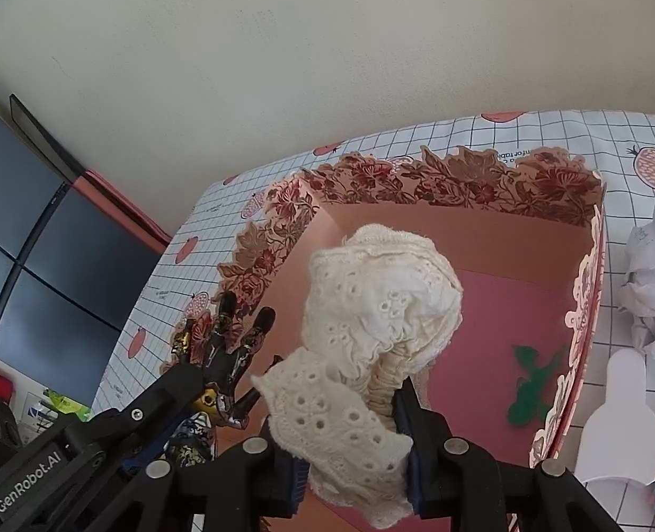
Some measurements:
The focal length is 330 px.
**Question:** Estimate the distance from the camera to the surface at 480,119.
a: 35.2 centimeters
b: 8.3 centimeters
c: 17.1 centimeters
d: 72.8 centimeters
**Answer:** a

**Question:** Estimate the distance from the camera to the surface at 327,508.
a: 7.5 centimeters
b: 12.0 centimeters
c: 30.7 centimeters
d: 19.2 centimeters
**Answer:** d

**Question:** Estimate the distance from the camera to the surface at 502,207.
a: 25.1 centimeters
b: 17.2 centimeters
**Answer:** b

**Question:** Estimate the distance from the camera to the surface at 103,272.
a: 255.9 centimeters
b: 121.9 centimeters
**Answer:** b

